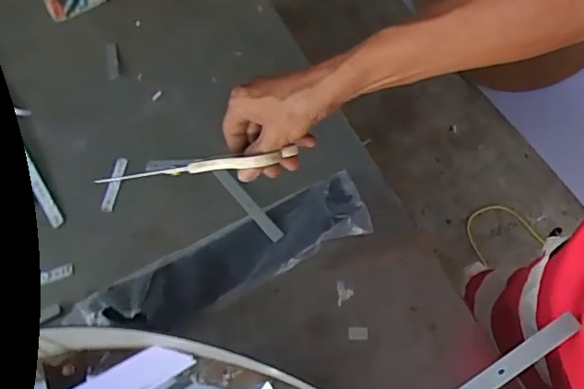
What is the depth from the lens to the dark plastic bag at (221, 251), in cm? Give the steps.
Edges: (66, 324), (354, 183)
Real span across the line of sight ≈ 36.2 cm
Span in the image = sqrt((354 - 66)^2 + (324 - 183)^2) = 321 px
Focal length ≈ 520 px
Distance from the camera = focal length * real span / span in the image = 520 * 36.2 / 321 = 58.6 cm
